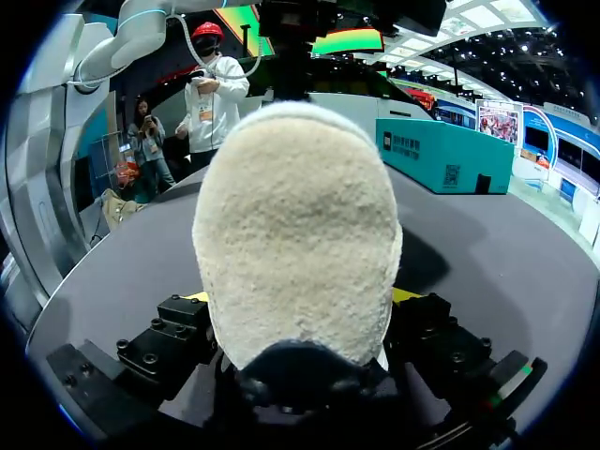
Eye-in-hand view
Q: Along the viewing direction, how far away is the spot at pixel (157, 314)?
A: The camera sees the spot at pixel (157, 314) at a depth of 11.5cm.
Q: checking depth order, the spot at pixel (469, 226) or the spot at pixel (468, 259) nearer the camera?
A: The spot at pixel (469, 226) and the spot at pixel (468, 259) differ in depth, and the closer of them is the spot at pixel (468, 259).
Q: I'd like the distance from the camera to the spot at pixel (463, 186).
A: Looking through the camera, the spot at pixel (463, 186) is about 31.2cm away.
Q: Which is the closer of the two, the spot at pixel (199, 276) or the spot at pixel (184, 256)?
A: Out of the spot at pixel (199, 276) and the spot at pixel (184, 256), closest to the camera is the spot at pixel (199, 276).
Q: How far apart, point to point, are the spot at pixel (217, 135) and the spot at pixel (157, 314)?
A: The direct distance between the spot at pixel (217, 135) and the spot at pixel (157, 314) works out to 122.6cm.
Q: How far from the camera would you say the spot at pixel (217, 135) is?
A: The z-distance from the camera to the spot at pixel (217, 135) is 110.3cm.
